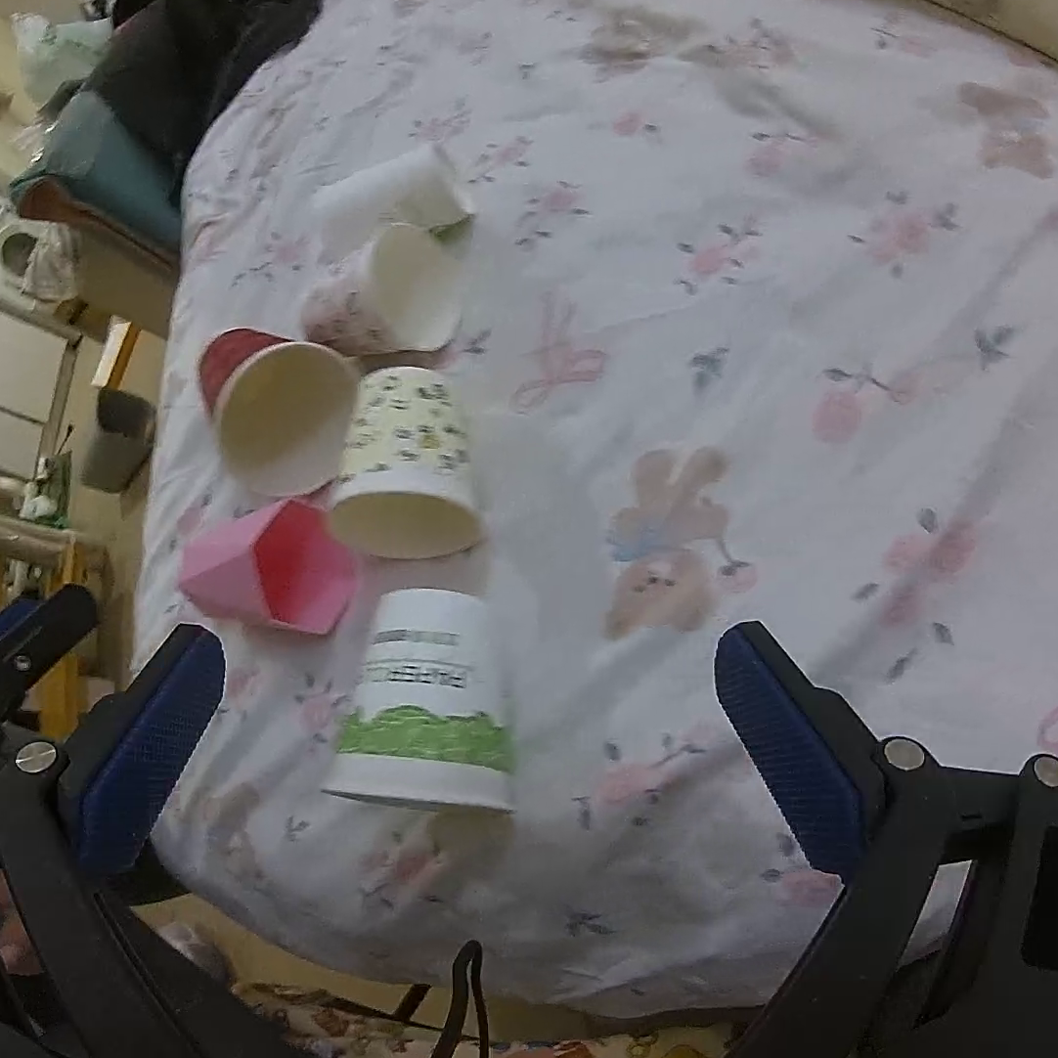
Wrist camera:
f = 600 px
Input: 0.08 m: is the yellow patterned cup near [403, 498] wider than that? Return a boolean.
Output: False
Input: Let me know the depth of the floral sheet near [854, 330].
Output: ~0.203 m
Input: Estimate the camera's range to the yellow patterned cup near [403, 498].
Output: ~0.239 m
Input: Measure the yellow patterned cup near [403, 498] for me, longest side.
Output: ~0.089 m
